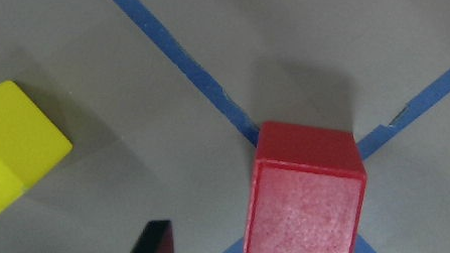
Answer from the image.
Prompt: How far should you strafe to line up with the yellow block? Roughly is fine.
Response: 14 cm left

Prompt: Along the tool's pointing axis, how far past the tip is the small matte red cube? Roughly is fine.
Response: roughly 4 cm

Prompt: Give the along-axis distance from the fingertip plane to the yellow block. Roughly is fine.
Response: roughly 6 cm

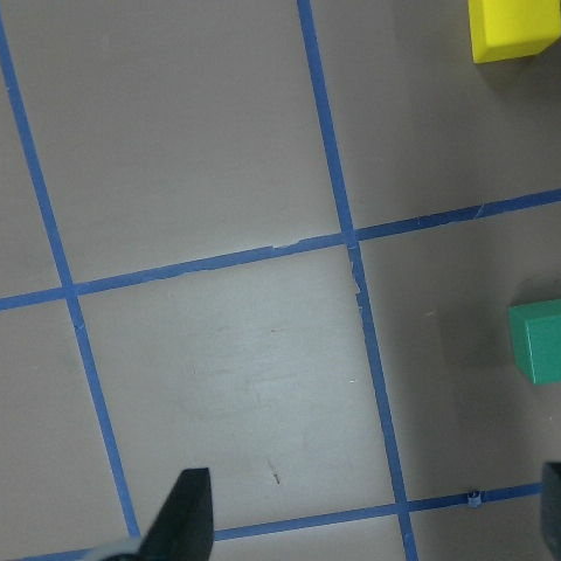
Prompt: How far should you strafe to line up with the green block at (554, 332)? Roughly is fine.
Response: 15 cm right

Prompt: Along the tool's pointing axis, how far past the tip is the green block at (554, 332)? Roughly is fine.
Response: roughly 23 cm

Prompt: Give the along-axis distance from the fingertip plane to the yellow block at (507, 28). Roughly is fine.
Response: roughly 22 cm

